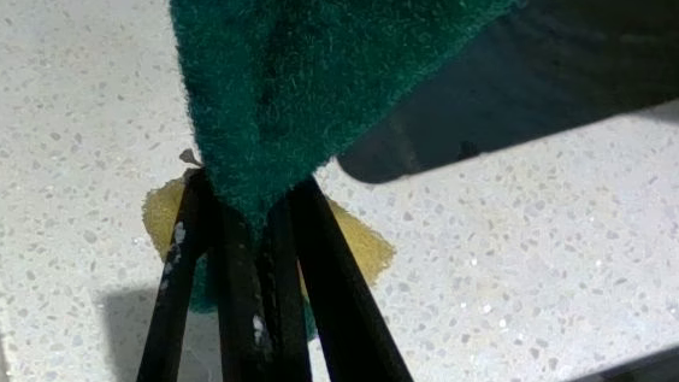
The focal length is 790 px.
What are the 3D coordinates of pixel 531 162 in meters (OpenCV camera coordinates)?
(0.078, -0.012, 0.353)

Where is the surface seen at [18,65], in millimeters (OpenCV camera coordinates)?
(-148, -59, 345)

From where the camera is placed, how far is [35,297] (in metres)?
0.29

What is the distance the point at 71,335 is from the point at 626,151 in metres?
0.24

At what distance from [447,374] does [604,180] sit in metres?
0.11

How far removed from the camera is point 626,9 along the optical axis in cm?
42.5

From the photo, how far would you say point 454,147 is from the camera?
35.9cm

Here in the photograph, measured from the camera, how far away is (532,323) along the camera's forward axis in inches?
12.56

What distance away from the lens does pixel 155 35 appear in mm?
364

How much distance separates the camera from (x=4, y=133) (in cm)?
32.7

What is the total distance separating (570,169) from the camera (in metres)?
0.35

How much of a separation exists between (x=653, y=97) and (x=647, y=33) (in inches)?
1.58

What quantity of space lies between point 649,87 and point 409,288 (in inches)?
6.40

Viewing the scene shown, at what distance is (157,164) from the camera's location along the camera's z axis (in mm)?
329

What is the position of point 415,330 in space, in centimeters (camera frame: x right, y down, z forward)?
(2.8, 5.4, 31.0)

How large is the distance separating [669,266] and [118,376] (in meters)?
0.22

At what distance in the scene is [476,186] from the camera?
34.4 centimetres

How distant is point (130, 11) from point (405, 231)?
168 mm
